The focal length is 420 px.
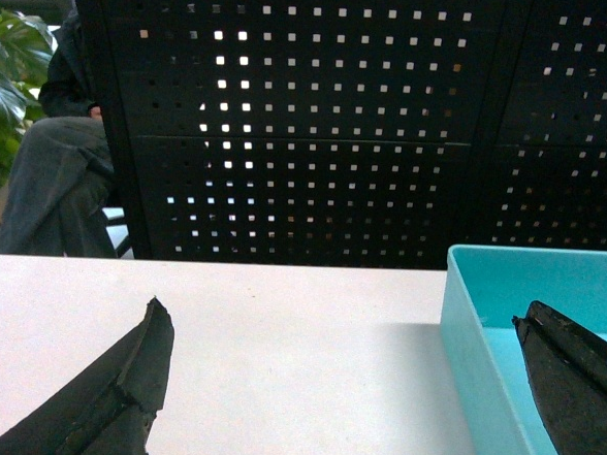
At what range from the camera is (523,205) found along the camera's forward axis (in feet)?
2.564

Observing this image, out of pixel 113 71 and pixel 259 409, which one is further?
pixel 113 71

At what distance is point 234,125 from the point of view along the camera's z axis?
0.703 m

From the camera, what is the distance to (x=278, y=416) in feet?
1.147

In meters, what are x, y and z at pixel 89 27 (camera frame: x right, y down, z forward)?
(-0.321, -0.302, 0.636)

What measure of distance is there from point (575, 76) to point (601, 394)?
29.59 inches

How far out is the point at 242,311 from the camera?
18.12 inches

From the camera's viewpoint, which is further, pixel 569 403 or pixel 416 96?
pixel 416 96

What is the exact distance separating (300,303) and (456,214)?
0.444 m

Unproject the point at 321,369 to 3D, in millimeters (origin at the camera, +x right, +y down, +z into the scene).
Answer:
(17, 133, 391)

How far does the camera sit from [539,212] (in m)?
0.789

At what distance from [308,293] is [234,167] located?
13.25 inches

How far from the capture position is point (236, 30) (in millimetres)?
626

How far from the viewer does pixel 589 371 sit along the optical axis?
0.077 meters

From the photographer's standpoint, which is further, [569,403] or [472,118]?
[472,118]

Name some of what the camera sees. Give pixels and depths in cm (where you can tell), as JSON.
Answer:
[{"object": "seated person", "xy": [55, 168], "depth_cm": 108.8}, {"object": "green plant", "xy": [3, 65]}]

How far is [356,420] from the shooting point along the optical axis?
13.68 inches

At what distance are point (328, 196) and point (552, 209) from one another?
1.411 ft
